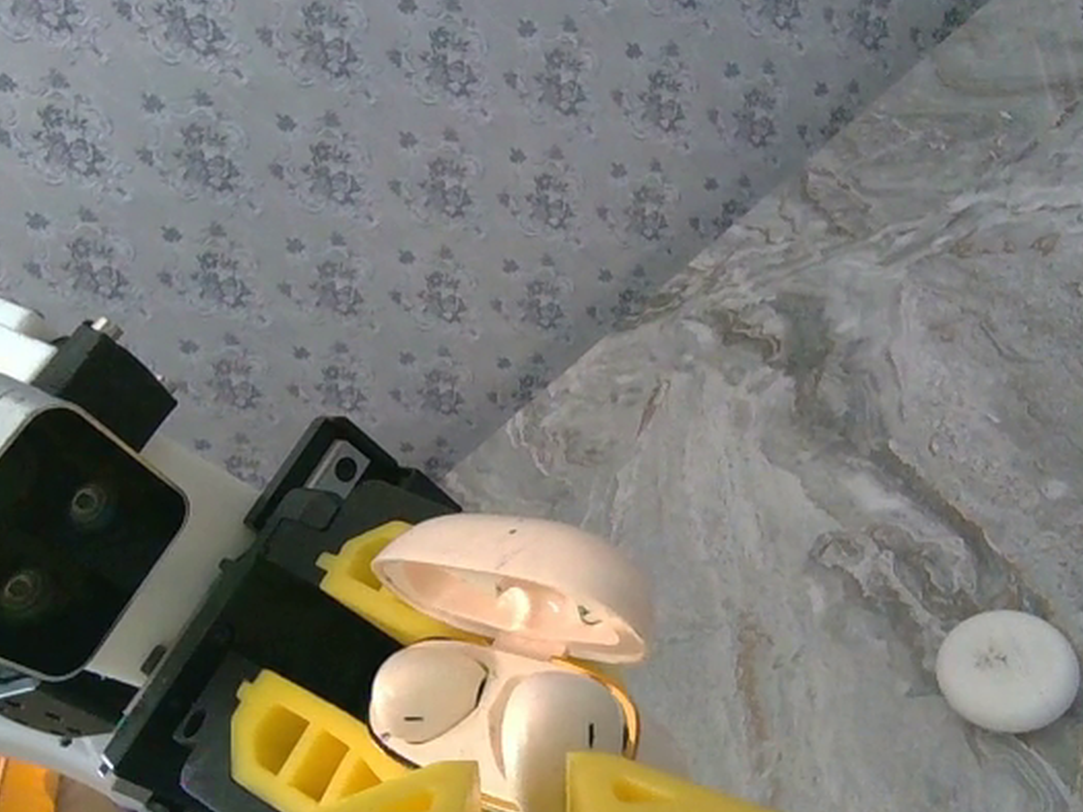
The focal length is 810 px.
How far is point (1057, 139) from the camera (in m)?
0.49
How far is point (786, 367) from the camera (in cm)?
51.3
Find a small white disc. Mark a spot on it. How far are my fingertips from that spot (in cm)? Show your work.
Where the fingertips would meet: at (523, 794), depth: about 9.3 cm
Small white disc: at (1007, 670), depth: about 31.1 cm
Forward = object depth - fingertip depth = 31.1 - 9.3 = 21.8 cm
Right of the fingertips: about 19.1 cm
Down from the fingertips: about 3.5 cm
Distance = sqrt(forward^2 + right^2 + down^2) = sqrt(21.8^2 + 19.1^2 + 3.5^2) = 29.2 cm
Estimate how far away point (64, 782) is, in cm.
76.9
